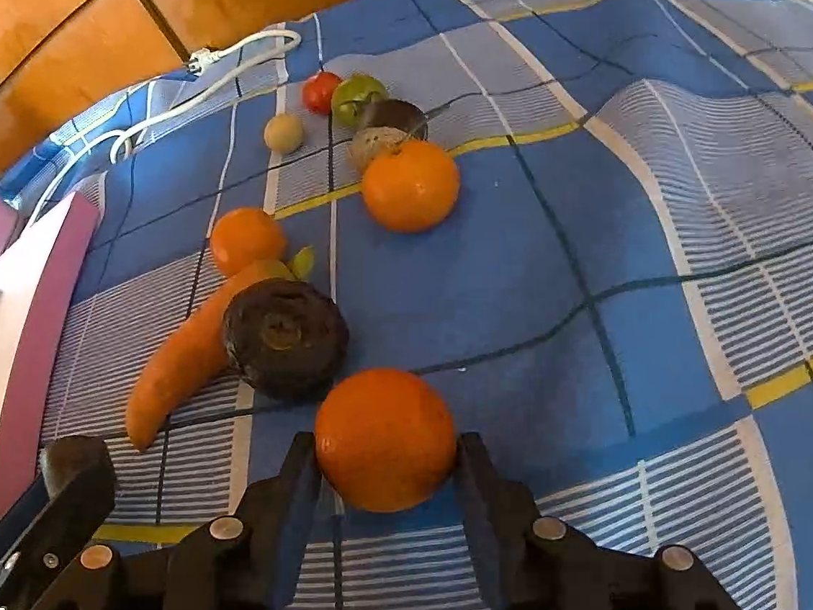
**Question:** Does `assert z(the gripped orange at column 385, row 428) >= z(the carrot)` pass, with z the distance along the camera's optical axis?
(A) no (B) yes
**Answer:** A

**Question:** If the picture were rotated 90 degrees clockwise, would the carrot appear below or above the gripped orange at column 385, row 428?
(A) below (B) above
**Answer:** B

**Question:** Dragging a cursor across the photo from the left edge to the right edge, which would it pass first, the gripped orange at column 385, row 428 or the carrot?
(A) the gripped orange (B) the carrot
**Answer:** B

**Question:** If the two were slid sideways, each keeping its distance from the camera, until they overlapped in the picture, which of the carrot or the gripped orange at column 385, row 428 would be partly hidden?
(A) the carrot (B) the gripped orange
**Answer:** A

